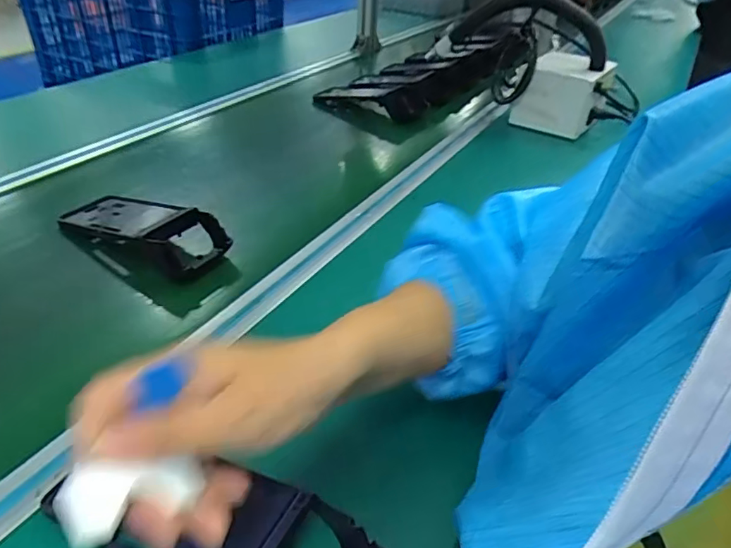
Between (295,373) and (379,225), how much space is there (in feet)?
1.43

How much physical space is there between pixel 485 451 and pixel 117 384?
239 millimetres

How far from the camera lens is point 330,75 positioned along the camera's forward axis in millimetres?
1114

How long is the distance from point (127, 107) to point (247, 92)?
28.7 centimetres

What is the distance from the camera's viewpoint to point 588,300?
25.6cm

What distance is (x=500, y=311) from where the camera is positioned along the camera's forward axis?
0.34 metres

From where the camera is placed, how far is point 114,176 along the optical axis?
2.434 feet

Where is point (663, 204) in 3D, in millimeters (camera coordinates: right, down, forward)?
(122, -28, 218)

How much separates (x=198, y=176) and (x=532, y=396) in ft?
2.04

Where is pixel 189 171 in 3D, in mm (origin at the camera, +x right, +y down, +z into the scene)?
(-268, -155, 794)

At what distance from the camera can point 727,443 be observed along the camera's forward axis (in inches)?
5.77

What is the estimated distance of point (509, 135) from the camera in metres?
0.91

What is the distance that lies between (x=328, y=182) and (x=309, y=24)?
682mm

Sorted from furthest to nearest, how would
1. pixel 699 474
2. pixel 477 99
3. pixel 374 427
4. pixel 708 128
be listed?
pixel 477 99 > pixel 374 427 > pixel 708 128 > pixel 699 474

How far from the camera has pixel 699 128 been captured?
21.9cm

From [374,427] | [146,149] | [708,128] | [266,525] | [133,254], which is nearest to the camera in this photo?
[708,128]

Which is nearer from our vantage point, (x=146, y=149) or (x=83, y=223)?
(x=83, y=223)

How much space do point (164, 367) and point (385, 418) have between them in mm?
229

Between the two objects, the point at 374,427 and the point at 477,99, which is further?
the point at 477,99

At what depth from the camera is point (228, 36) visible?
143.0cm

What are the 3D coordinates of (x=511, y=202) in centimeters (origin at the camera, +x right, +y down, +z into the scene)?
(10.2, -5.0, 37.2)

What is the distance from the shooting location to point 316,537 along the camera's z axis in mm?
336

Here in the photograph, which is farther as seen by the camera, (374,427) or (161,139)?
(161,139)
